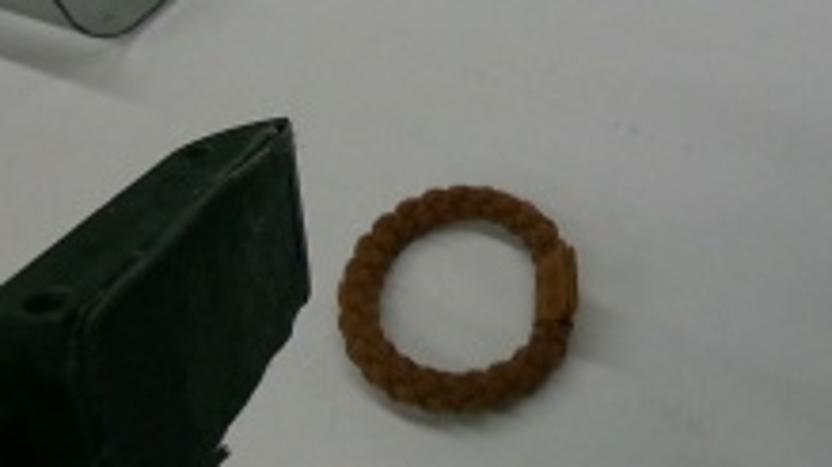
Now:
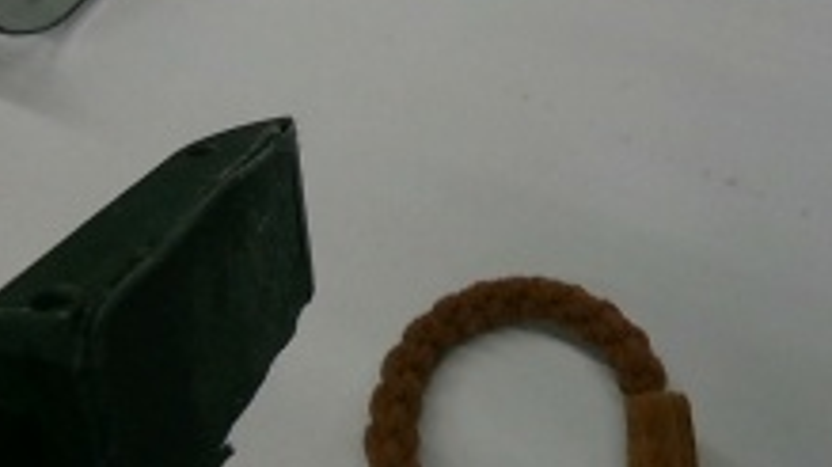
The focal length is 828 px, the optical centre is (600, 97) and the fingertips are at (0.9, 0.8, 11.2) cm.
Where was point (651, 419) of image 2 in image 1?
[551, 273]
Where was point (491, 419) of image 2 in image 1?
[436, 290]
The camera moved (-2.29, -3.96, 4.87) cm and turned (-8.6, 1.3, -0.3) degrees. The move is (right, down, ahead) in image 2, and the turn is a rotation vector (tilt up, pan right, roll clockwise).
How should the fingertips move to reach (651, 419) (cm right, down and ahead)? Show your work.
Match in image 1: (551, 273)
Lens distortion: small
With the camera's turn undone = (551, 273) rotated by (8.6, -1.3, 0.3) degrees = (533, 146)
Shift in y = 146 − 419 = -273 px
Pixels from centre = 146 − 97 = 49 px
Depth = (focal length × move down − pixels from centre × move ahead) ÷ shift = (828 × (-3.96) − 49 × 4.87) ÷ (-273) = (-3278.88 − 238.63) ÷ (-273) = -3517.51 ÷ (-273) = 12.9 cm
Right of the camera = (x − centre x) × depth ÷ focal length = (651 − 600) × 12.9 ÷ 828 = 0.8 cm
Down from the camera = (y − centre y) × depth ÷ focal length = (419 − 97) × 12.9 ÷ 828 = 5.0 cm
From the fingertips = (right, down, depth) − fingertips = (0.8, 5.0, 12.9) − (0.9, 0.8, 11.2) = (-0.1, 4.2, 1.7) cm
If I closed now, would that point be between the fingertips? no
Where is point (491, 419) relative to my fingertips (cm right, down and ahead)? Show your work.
Match in image 1: (436, 290)
Lens distortion: small
With the camera's turn undone = (436, 290) rotated by (8.6, -1.3, 0.3) degrees = (420, 162)
Shift in y = 162 − 419 = -257 px
Pixels from centre = 162 − 97 = 65 px
Depth = (focal length × move down − pixels from centre × move ahead) ÷ shift = (828 × (-3.96) − 65 × 4.87) ÷ (-257) = (-3278.88 − 316.55) ÷ (-257) = -3595.43 ÷ (-257) = 14.0 cm
Right of the camera = (x − centre x) × depth ÷ focal length = (491 − 600) × 14.0 ÷ 828 = -1.8 cm
Down from the camera = (y − centre y) × depth ÷ focal length = (419 − 97) × 14.0 ÷ 828 = 5.4 cm
From the fingertips = (right, down, depth) − fingertips = (-1.8, 5.4, 14.0) − (0.9, 0.8, 11.2) = (-2.7, 4.6, 2.8) cm
If I closed now, would that point be between the fingertips? no
